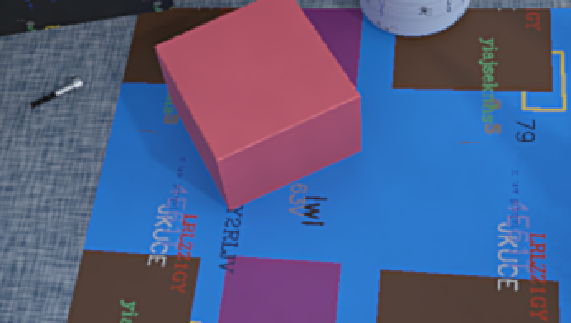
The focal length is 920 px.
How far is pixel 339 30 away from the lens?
0.648 meters

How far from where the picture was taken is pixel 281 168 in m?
0.567

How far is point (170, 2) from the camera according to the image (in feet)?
2.185

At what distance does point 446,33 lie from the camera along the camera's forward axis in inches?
25.13

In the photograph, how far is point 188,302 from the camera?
546mm

